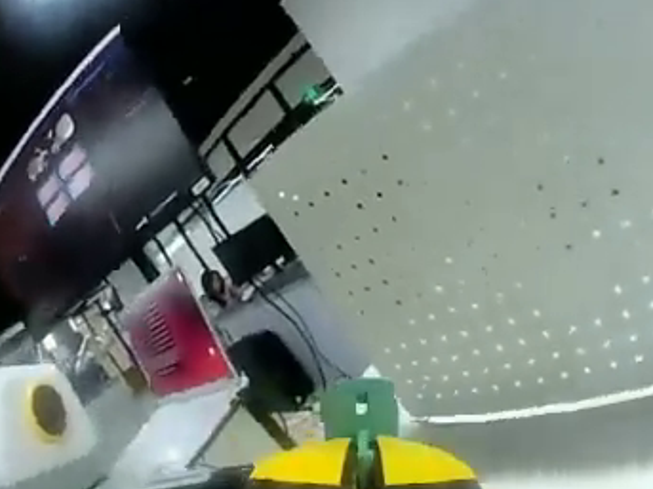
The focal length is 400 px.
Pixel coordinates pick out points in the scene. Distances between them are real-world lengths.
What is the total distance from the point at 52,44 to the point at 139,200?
87.14 inches

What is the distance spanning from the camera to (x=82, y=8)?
5.756ft

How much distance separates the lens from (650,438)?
0.751ft

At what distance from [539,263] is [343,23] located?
2855mm

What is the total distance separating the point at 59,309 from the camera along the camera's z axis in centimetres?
69.0

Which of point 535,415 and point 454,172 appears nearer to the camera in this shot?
point 454,172

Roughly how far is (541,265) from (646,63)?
0.18 meters

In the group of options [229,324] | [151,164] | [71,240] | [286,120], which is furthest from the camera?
[286,120]

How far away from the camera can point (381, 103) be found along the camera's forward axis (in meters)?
0.31

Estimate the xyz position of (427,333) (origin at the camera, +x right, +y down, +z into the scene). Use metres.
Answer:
(0.103, 0.092, 0.396)

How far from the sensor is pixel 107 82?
1.916ft

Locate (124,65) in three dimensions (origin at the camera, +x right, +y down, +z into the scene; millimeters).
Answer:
(-348, -303, 575)

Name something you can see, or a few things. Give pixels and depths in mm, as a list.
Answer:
- green hook (360, 411): 122 mm

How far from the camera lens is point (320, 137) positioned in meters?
0.36

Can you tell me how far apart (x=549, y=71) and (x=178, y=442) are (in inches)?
28.69

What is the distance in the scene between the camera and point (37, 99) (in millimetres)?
2188

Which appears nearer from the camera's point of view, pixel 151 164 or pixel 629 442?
pixel 629 442

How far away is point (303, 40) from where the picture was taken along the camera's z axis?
3.54 meters
